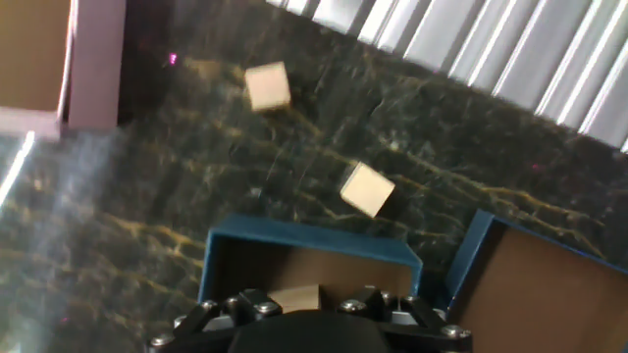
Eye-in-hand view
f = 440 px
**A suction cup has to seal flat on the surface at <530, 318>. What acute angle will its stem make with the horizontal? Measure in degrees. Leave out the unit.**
89

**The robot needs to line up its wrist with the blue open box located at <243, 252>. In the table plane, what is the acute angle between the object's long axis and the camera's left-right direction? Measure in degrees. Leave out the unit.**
4

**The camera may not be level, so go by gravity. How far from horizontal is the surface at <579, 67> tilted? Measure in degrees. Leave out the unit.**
1

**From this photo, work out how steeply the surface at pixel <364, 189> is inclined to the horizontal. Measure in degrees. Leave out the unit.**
5

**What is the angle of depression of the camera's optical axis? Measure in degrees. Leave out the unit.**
85

